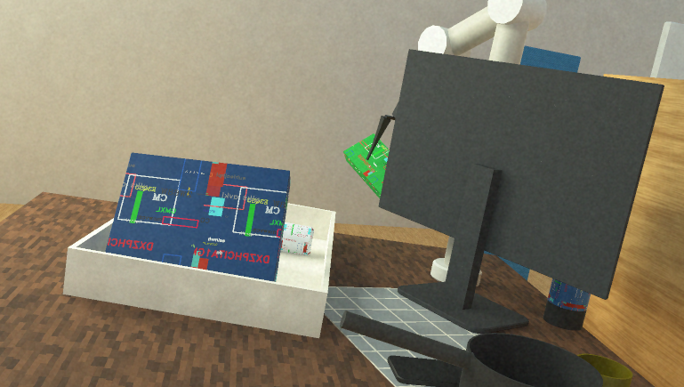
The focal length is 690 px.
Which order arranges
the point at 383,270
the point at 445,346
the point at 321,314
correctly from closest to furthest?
the point at 445,346 < the point at 321,314 < the point at 383,270

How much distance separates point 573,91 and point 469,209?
28.3 centimetres

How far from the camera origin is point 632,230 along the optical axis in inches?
60.89

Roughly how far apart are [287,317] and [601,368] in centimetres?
46.6

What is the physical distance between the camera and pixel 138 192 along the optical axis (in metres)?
1.16

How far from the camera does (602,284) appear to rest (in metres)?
1.10

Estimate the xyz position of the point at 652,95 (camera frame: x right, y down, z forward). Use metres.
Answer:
(0.472, -0.149, 1.044)

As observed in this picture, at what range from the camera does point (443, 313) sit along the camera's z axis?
1.25 meters

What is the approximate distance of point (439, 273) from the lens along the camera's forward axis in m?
1.48

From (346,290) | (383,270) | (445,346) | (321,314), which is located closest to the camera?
(445,346)

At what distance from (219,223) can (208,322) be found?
0.571ft

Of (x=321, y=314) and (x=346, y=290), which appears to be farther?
(x=346, y=290)

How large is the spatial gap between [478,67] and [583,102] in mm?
241

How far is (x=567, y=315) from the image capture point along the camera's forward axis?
131.7cm

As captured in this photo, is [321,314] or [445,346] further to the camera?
[321,314]

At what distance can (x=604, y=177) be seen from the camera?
1.10 m

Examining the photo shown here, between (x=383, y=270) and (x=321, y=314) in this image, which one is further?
(x=383, y=270)

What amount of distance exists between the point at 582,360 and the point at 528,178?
0.40 metres

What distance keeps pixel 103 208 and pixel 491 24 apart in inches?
37.52

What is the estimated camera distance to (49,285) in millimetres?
1083

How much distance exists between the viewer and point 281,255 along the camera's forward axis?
1456 mm

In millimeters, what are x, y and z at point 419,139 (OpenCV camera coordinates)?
(160, -112, 1422)

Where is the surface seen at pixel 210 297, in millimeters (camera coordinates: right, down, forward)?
(-202, 160, 1056)
